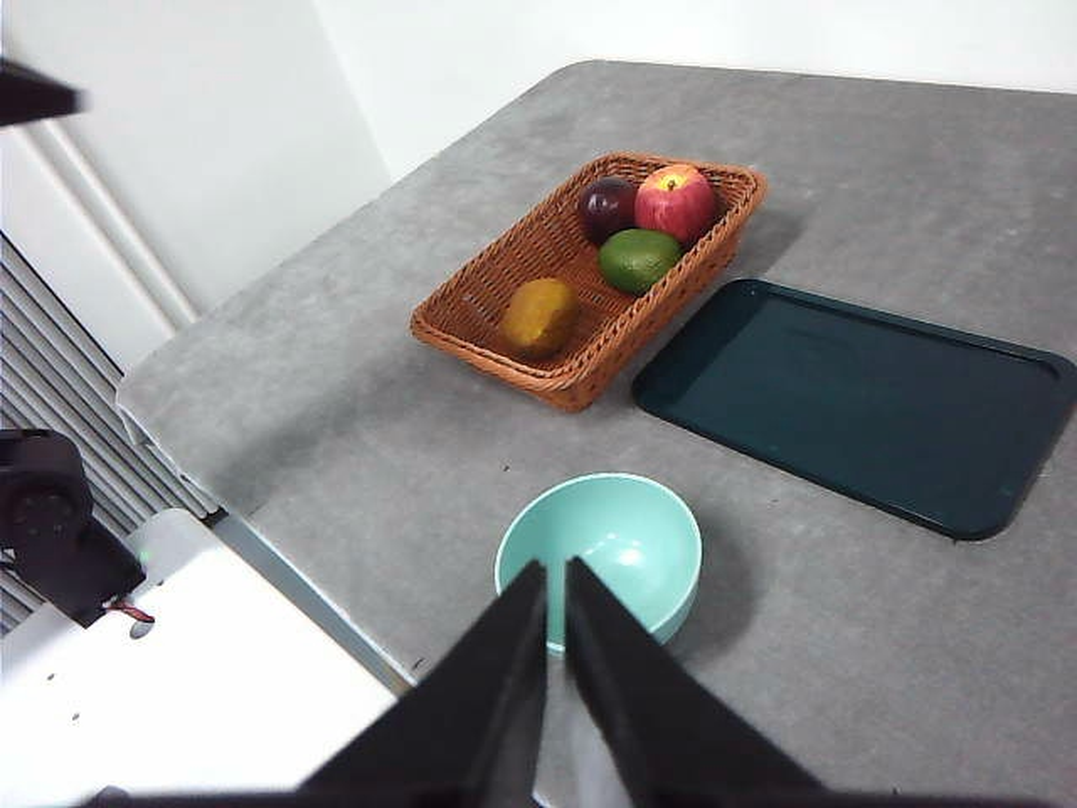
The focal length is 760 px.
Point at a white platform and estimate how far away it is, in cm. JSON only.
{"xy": [233, 697], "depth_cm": 49.7}
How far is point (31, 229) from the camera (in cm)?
128.9
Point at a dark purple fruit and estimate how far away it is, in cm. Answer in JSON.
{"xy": [608, 201], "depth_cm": 67.5}
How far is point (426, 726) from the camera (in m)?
0.076
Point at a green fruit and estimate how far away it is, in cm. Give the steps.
Position in the image: (633, 256)
Edge pixels: (610, 283), (661, 232)
Size in the image = sqrt((661 - 610)^2 + (283 - 232)^2) = 72 px
Physical size ≈ 5.9 cm
Depth = focal length * physical size / size in the image = 760 * 5.9 / 72 = 62.3 cm
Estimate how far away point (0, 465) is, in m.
0.464
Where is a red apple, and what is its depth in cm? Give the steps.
Position in the image: (675, 197)
Edge pixels: (641, 185), (716, 219)
Size in the image = sqrt((716 - 641)^2 + (219 - 185)^2) = 82 px
Physical size ≈ 7.1 cm
Depth = focal length * physical size / size in the image = 760 * 7.1 / 82 = 65.8 cm
